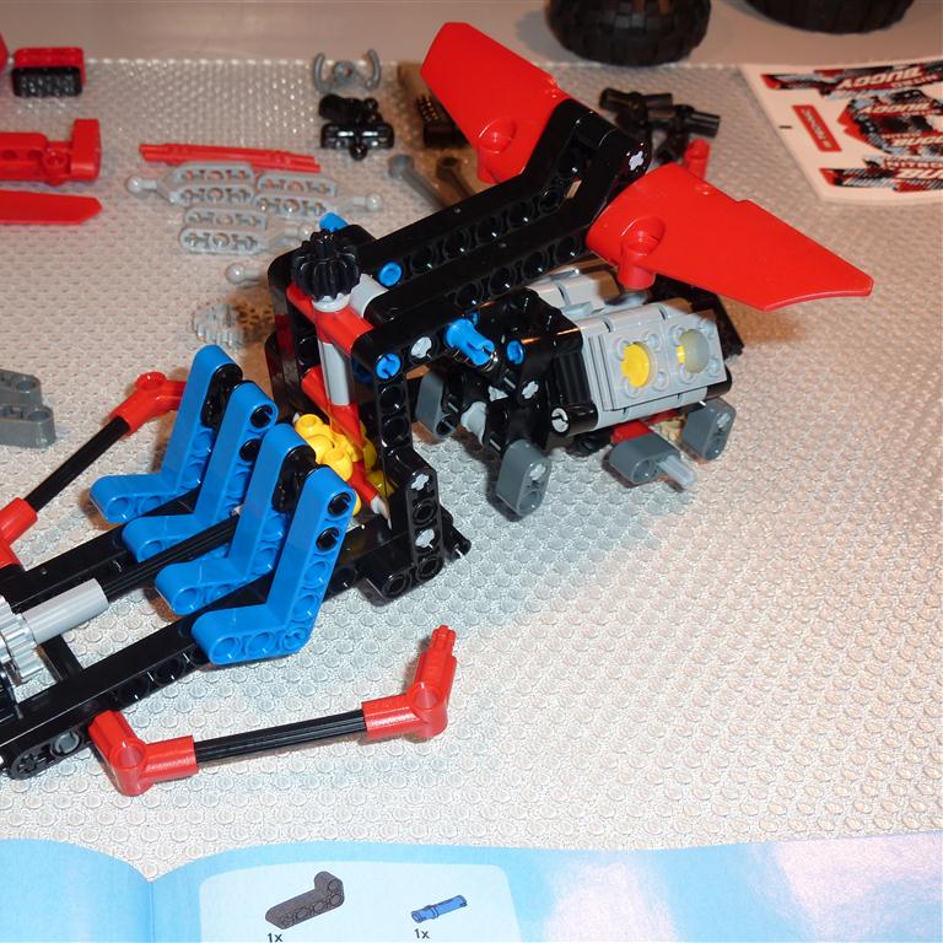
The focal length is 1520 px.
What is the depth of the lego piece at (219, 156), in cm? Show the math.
Edge pixels: (138, 151), (318, 163)
Actual span ≈ 5.6 cm
Apparent span = √((318 - 138)² + (163 - 151)²) = 180 px
Distance from the camera = focal length × actual span / apparent span = 1520 × 5.6 / 180 = 47.3 cm
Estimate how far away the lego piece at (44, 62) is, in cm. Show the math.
Edge pixels: (11, 54), (85, 64)
Actual span ≈ 2.5 cm
Apparent span = √((85 - 11)² + (64 - 54)²) = 75 px
Distance from the camera = focal length × actual span / apparent span = 1520 × 2.5 / 75 = 50.7 cm
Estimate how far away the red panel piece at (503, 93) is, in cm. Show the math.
Edge pixels: (421, 66), (538, 141)
Actual span ≈ 3.1 cm
Apparent span = √((538 - 421)² + (141 - 66)²) = 139 px
Distance from the camera = focal length × actual span / apparent span = 1520 × 3.1 / 139 = 33.9 cm
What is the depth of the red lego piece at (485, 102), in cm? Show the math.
Edge pixels: (421, 66), (538, 141)
Actual span ≈ 3.1 cm
Apparent span = √((538 - 421)² + (141 - 66)²) = 139 px
Distance from the camera = focal length × actual span / apparent span = 1520 × 3.1 / 139 = 33.9 cm
